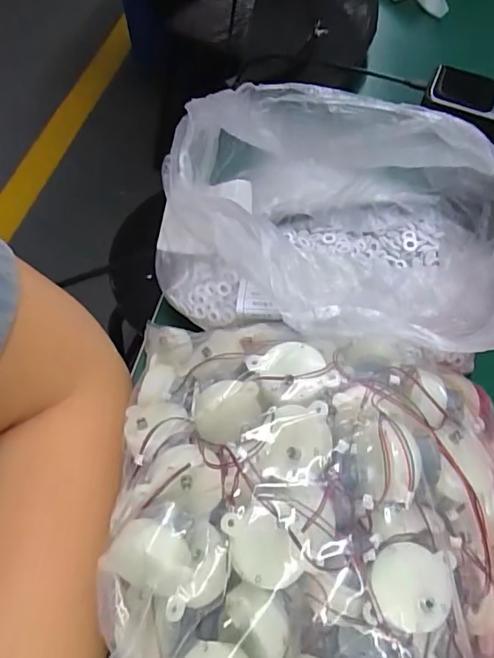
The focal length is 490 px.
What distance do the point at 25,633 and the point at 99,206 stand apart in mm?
1339

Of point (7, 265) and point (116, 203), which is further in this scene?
point (116, 203)

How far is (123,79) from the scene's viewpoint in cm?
121.6

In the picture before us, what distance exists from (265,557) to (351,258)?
0.637 feet

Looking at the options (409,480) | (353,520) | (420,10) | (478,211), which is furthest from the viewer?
(420,10)

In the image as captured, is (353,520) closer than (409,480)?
No

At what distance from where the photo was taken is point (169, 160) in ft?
1.021

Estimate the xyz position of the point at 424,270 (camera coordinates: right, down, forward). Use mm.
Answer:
(119, -40, 328)

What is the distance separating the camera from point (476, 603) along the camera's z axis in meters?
0.230

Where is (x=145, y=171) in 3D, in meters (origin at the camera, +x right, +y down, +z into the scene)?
(-0.289, -0.451, 1.382)

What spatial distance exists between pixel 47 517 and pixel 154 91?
1259 millimetres

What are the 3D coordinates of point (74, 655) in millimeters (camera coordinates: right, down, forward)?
(-79, 149, 240)

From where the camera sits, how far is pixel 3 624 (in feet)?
0.800

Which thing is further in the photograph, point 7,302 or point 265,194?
point 265,194

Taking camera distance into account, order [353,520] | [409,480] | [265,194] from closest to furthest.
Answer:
[409,480], [353,520], [265,194]

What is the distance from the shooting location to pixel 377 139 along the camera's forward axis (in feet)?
0.711

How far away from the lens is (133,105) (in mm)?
1282

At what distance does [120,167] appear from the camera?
1.370 metres

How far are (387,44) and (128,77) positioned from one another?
2.961 feet

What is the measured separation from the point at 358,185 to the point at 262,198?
69mm

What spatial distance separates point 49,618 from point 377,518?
0.161m

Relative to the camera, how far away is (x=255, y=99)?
0.211m

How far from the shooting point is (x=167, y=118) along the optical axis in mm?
1310
